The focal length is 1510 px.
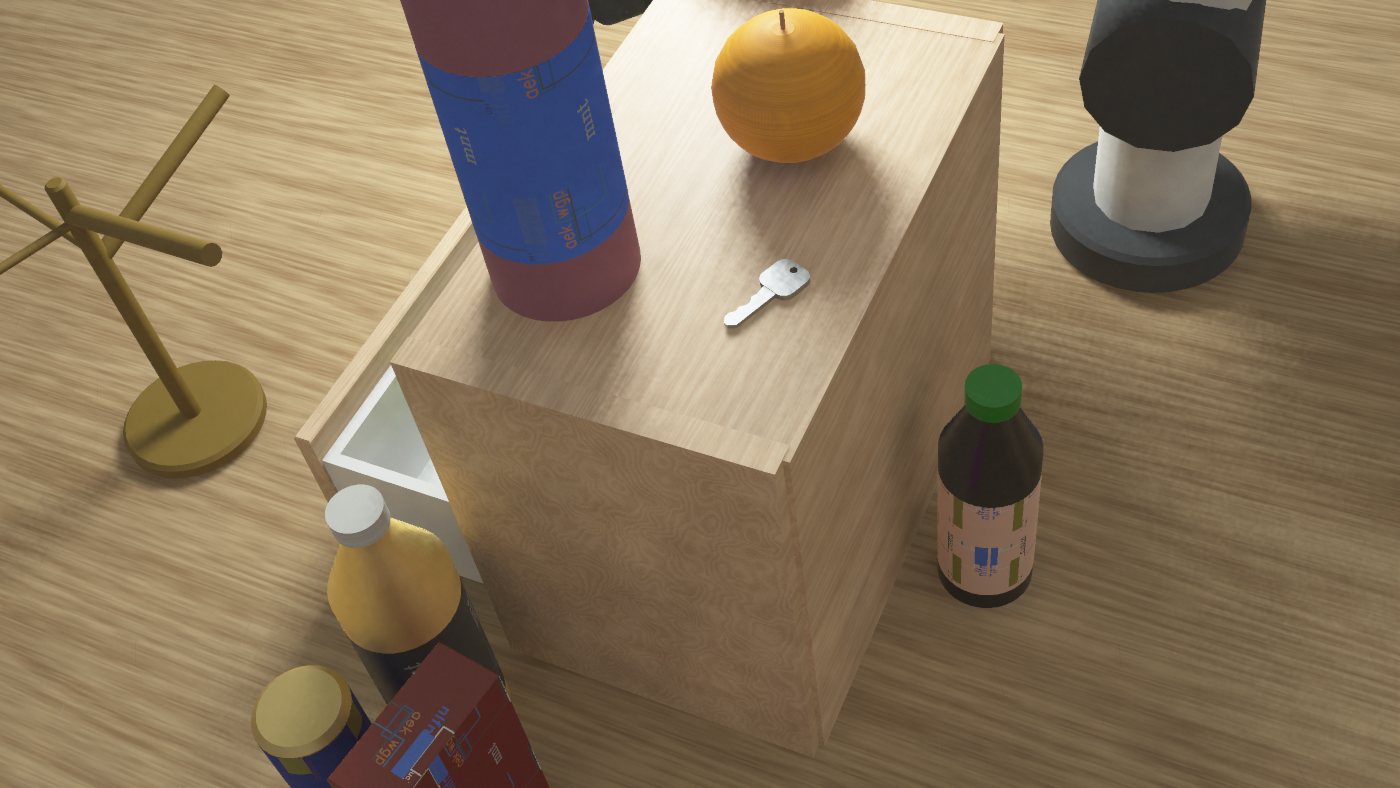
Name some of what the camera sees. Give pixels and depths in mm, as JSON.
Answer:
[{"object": "bottle", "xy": [397, 592], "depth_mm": 779}]

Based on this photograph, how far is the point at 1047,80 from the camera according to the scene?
122.1 cm

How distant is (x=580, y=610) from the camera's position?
85.5 centimetres

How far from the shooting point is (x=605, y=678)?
2.998 feet

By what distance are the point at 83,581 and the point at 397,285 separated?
1.024 feet

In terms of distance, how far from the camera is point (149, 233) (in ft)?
2.826

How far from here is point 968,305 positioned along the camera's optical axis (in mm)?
931

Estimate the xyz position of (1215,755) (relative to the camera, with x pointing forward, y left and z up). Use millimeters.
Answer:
(845, -287, -202)

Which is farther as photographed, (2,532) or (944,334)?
(2,532)

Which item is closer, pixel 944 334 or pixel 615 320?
pixel 615 320

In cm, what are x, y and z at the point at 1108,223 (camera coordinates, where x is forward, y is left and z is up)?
(106.5, -28.7, 12.0)

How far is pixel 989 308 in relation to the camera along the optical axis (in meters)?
0.995

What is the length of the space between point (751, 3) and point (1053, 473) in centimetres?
35.6

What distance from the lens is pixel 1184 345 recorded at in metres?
1.032

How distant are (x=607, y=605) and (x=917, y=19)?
37.0 cm

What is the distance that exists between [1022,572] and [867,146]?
0.282 m

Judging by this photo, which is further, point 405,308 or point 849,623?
point 405,308

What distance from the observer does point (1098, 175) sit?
1.060 meters
